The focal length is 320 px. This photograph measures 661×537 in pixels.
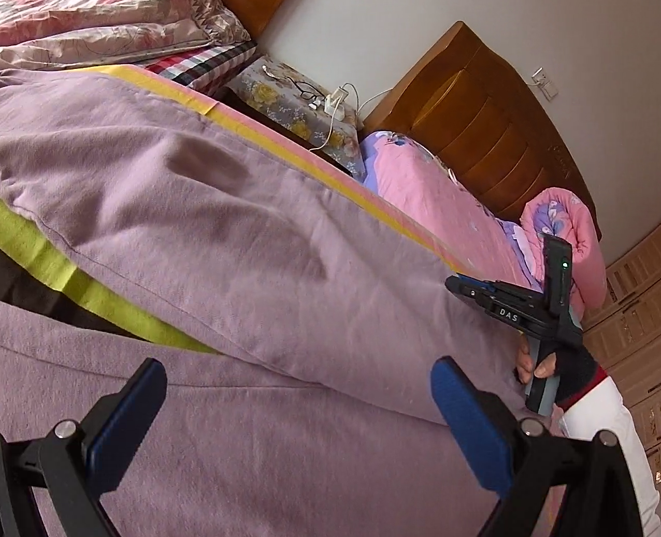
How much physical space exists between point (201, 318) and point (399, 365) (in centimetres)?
14.6

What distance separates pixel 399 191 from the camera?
93.3 cm

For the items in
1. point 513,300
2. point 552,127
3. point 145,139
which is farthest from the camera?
point 552,127

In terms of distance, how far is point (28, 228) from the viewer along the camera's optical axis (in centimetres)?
12.9

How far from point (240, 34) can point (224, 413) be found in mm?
1270

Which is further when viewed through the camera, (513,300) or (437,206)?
(437,206)

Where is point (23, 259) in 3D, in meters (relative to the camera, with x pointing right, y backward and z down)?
(-0.172, -0.118, -0.006)

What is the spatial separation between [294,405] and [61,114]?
0.912 ft

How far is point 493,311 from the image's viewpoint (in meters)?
0.31

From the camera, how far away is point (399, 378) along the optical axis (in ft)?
0.74

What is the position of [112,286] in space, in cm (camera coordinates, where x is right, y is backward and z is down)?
(-11.7, -14.5, 0.9)

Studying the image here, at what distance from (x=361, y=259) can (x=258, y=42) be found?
130.1 centimetres

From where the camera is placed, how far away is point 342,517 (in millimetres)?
157

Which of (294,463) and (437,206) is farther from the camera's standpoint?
(437,206)

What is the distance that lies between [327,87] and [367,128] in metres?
0.26

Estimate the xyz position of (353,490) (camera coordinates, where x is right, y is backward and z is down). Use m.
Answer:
(0.018, -0.172, 0.143)

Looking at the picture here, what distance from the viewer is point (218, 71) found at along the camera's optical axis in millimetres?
795

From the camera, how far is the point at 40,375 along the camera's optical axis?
0.325 feet

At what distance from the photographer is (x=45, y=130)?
0.14 metres

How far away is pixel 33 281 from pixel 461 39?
1.46m

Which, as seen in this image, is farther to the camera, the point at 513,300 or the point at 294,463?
the point at 513,300

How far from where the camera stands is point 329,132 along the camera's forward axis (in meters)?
1.03

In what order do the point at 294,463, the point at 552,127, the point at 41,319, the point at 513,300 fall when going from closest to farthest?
the point at 41,319
the point at 294,463
the point at 513,300
the point at 552,127
